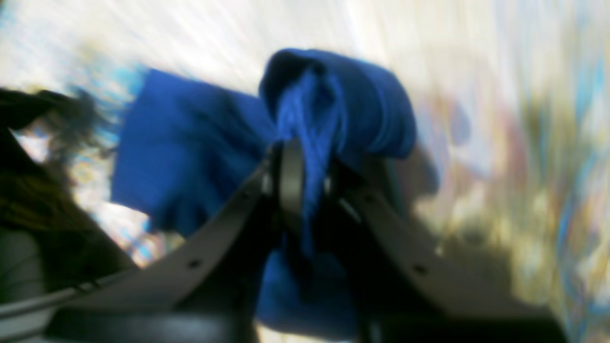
Query: Report the depth difference of the surface at (184,54) with respect to the surface at (422,21). (in cm) Round it. Digits only.
Result: 9
